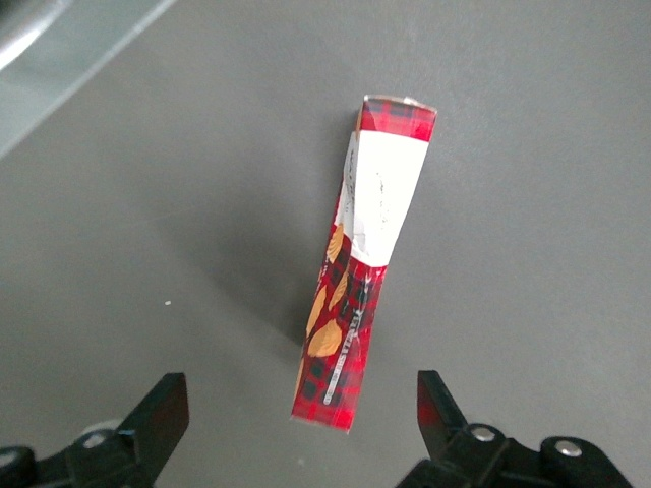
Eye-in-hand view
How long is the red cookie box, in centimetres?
21.3
